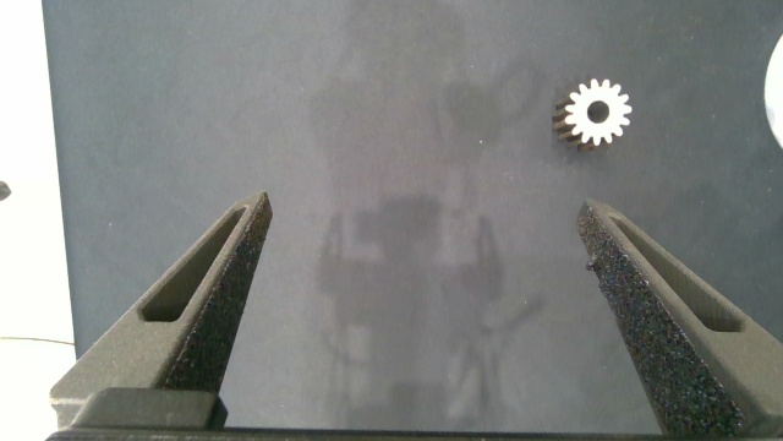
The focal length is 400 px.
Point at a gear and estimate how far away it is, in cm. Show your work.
Position in the image: (591, 112)
Opposite edges: (573, 92), (612, 139)
Size in pixels = √((612 - 573)² + (139 - 92)²) = 61 px
True size ≈ 4.0 cm
Distance = focal length · true size / size in pixels = 400 · 4.0 / 61 = 26.2 cm
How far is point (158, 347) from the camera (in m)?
0.070
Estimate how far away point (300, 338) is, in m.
0.300
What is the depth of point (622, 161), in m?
0.281
